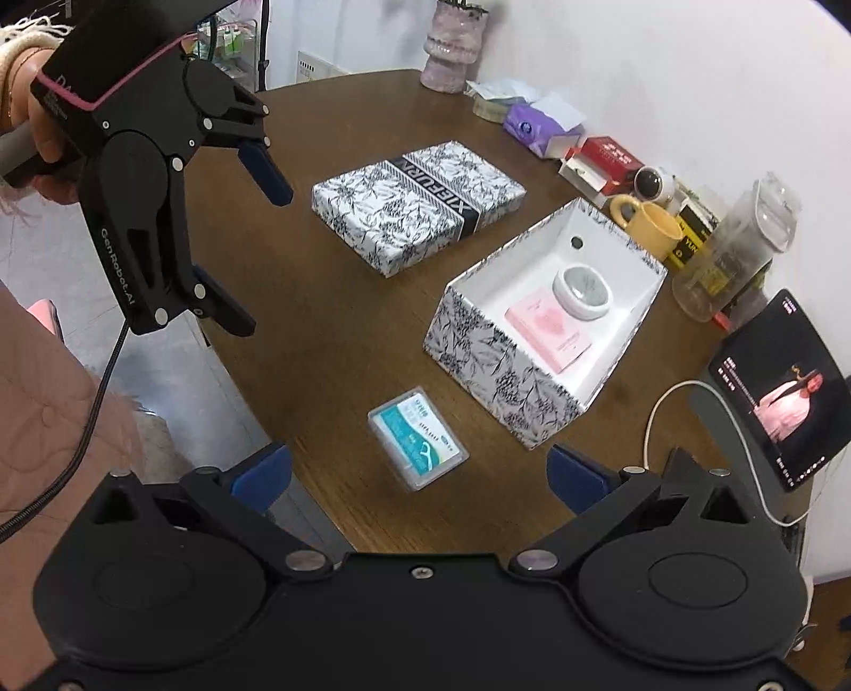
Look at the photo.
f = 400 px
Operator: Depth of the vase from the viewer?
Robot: 0.703 m.
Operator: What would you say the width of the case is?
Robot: 0.057 m.
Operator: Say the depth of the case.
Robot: 0.332 m.
